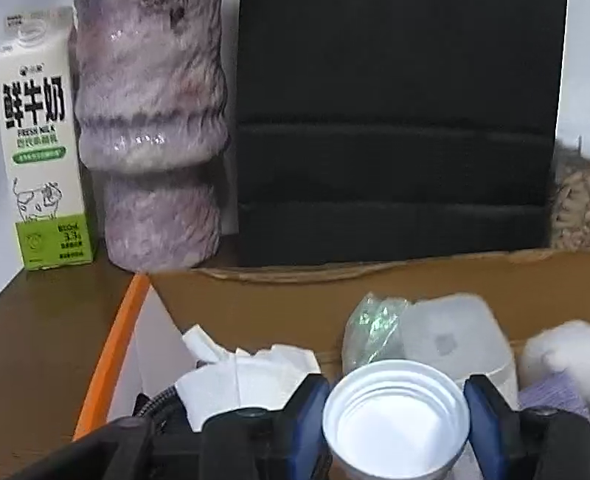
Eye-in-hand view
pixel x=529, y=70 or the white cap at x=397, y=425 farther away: pixel x=529, y=70
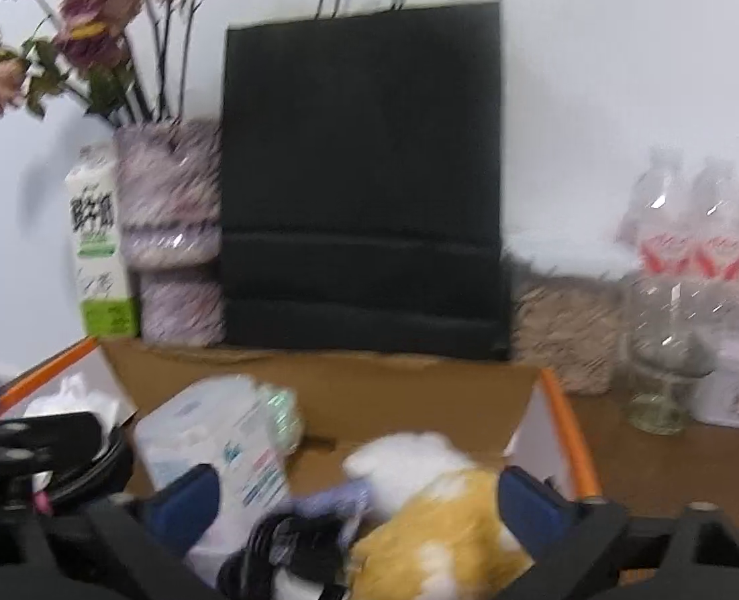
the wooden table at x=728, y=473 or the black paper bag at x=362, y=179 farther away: the black paper bag
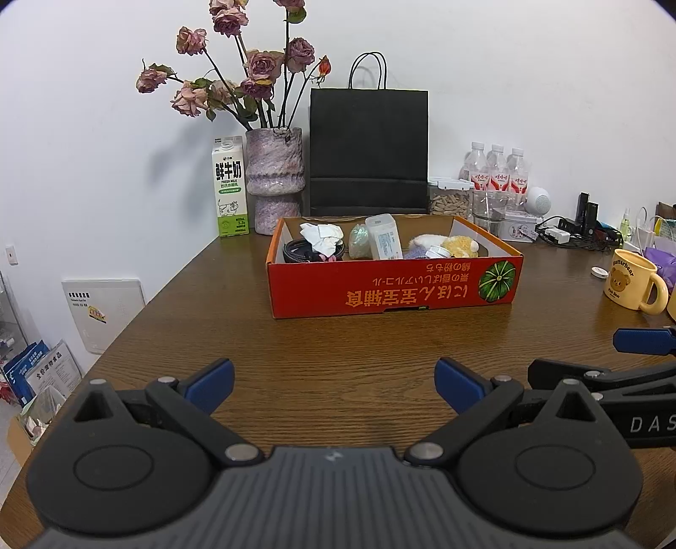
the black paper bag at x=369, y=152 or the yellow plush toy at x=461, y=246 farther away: the black paper bag
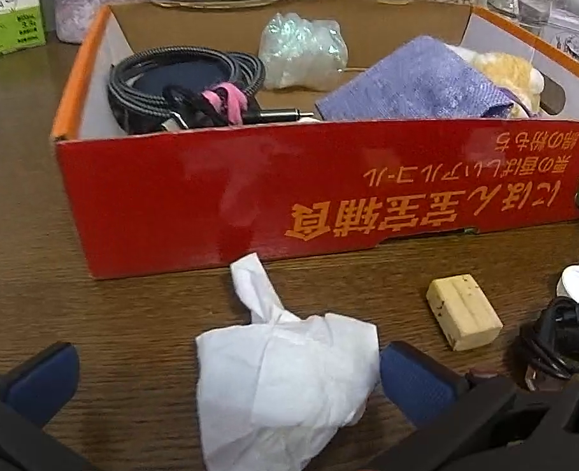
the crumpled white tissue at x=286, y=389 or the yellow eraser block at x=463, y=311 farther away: the yellow eraser block
